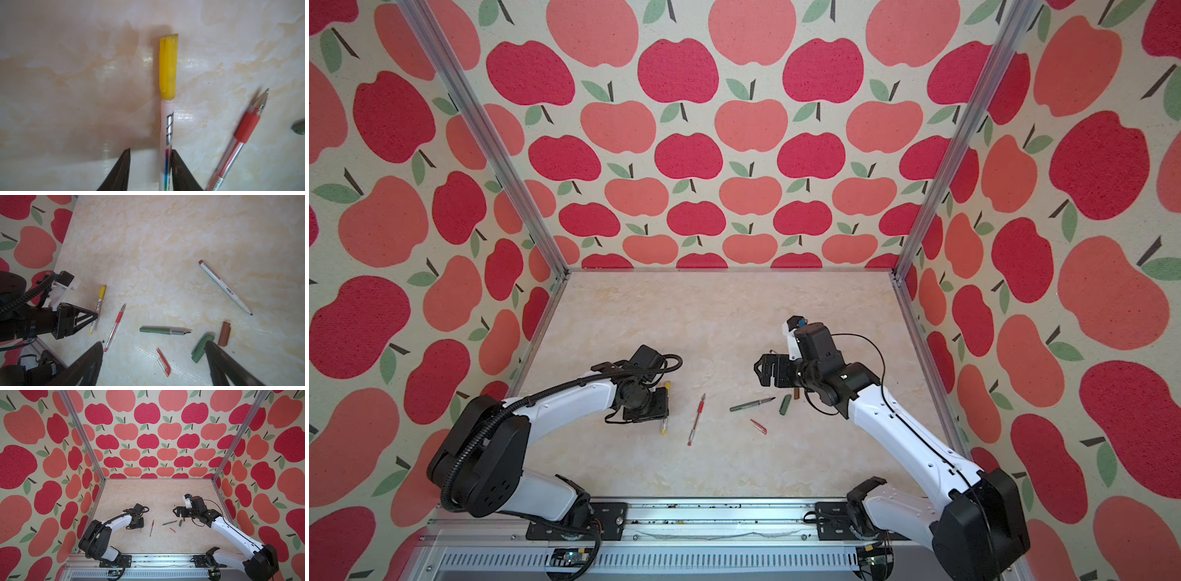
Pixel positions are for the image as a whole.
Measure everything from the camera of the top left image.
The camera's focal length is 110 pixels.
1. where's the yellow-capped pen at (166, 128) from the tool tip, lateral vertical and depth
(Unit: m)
0.013 right, 0.027 up and 0.001 forward
